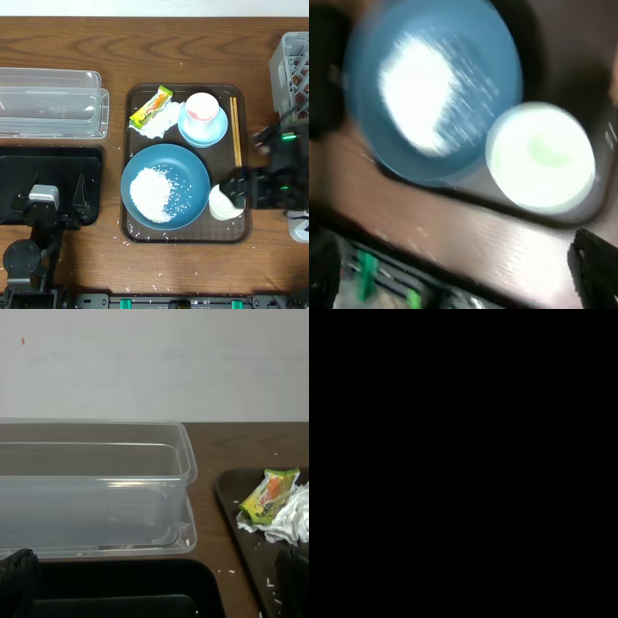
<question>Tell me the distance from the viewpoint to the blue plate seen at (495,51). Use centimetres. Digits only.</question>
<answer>28.5</answer>
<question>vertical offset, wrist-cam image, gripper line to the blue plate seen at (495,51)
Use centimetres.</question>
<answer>4.7 up</answer>
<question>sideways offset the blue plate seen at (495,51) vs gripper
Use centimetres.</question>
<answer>4.4 to the right</answer>
